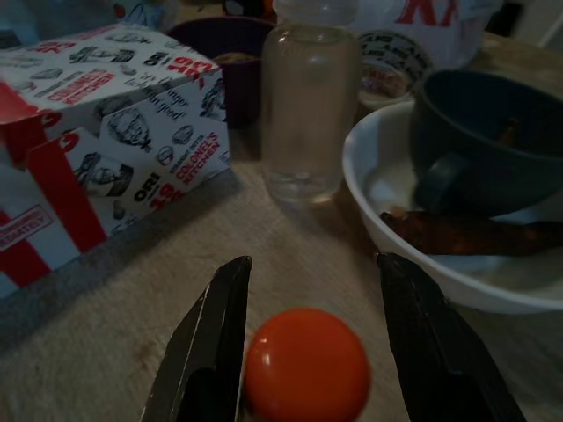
Of the spot at (503, 322) and the spot at (115, 403), which one is farther from the camera?
Answer:
The spot at (503, 322)
Of the spot at (56, 228) and the spot at (156, 193), which one is farther from the camera?
Answer:
The spot at (156, 193)
For the log: distance between the spot at (94, 353) and the spot at (341, 300)?
Answer:
Around 13.6 cm
What depth does the camera see the spot at (94, 353) at?
Answer:
Around 18.3 cm
How far from the camera would you say the spot at (341, 300) is?
Answer:
Around 20.8 cm
How far is the spot at (283, 293) from me, looking through this camera?
Answer:
Around 21.1 cm
